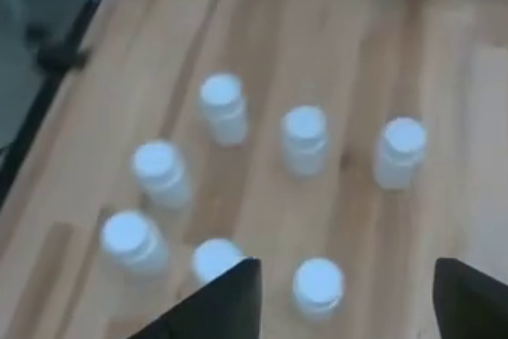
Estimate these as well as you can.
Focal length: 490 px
If you measured the bottle at (222, 99) with a tape, what would you get along its longest side in m? Roughly is fine.
0.07 meters.

How far should the jaws open to grab the bottle at (222, 99) in m? Roughly is fine.
0.04 meters.

What distance is the bottle at (222, 99) from the camera at in m? Roughly is fine.
0.45 meters.

